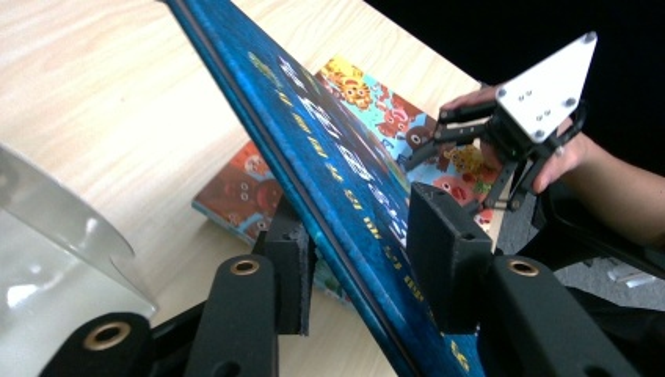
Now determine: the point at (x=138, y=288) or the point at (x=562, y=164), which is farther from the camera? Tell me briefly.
The point at (x=562, y=164), by depth.

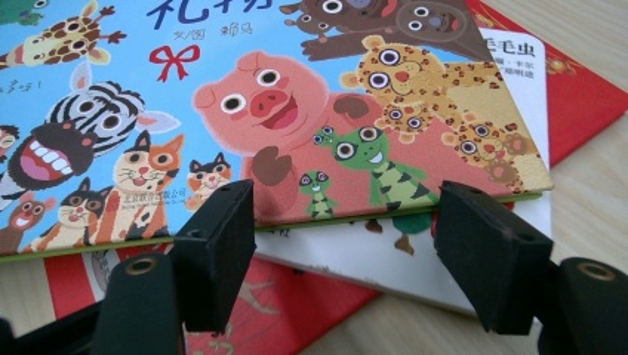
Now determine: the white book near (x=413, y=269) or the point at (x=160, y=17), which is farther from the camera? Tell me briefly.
The point at (x=160, y=17), by depth.

